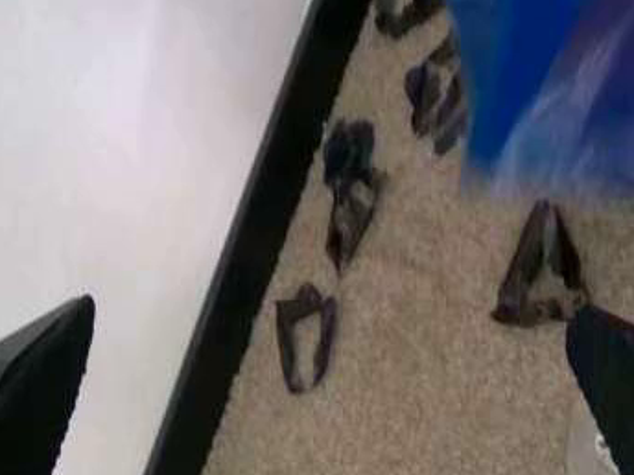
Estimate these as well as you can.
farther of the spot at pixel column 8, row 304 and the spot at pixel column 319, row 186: The spot at pixel column 319, row 186
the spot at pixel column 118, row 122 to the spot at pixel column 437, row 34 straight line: 24 cm
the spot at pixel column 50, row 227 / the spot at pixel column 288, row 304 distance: 18 cm
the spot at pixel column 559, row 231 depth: 33 cm
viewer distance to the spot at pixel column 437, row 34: 46 cm
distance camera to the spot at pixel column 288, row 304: 47 cm
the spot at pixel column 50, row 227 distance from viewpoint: 39 cm
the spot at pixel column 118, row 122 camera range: 41 cm
